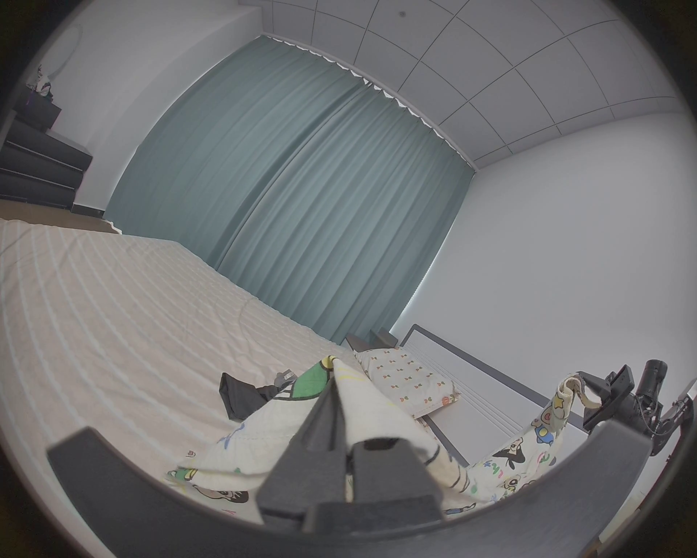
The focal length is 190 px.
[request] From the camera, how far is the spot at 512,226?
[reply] 4 feet
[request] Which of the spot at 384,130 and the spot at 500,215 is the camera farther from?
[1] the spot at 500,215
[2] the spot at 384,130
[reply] [2]
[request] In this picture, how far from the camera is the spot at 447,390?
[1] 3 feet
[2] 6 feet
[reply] [1]
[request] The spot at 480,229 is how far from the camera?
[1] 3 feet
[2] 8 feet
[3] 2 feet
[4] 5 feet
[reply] [4]
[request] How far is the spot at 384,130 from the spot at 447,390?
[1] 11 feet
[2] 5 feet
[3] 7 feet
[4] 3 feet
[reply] [3]
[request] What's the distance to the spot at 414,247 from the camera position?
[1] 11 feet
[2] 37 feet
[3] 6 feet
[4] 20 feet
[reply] [3]
